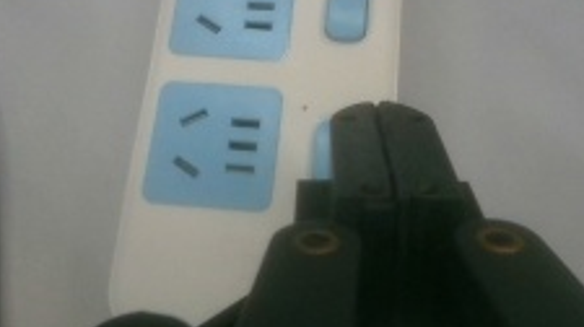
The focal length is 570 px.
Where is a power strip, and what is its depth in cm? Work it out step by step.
Position in the image: (276, 53)
Endpoints: (154, 48), (394, 93)
Size in pixels = √((394 - 154)² + (93 - 48)²) = 244 px
Real size ≈ 6.9 cm
Depth = focal length × real size / size in pixels = 570 × 6.9 / 244 = 16.1 cm
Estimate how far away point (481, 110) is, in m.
0.185
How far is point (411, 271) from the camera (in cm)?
8.1
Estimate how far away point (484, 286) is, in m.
0.063
